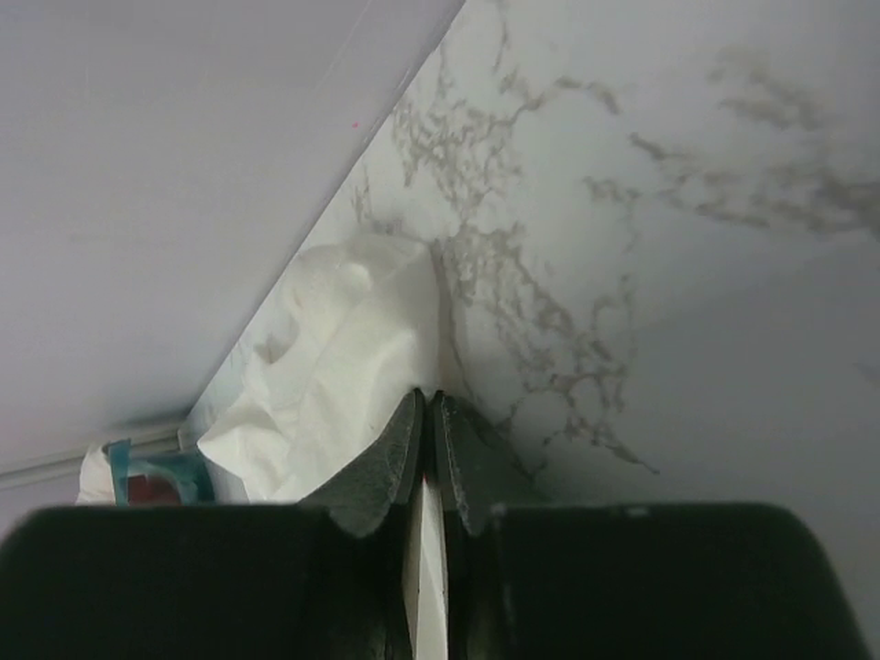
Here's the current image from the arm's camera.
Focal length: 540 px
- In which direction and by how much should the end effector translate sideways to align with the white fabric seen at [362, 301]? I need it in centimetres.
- 2.0 cm left
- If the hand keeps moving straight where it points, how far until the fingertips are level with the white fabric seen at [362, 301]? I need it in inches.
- 1.2 in
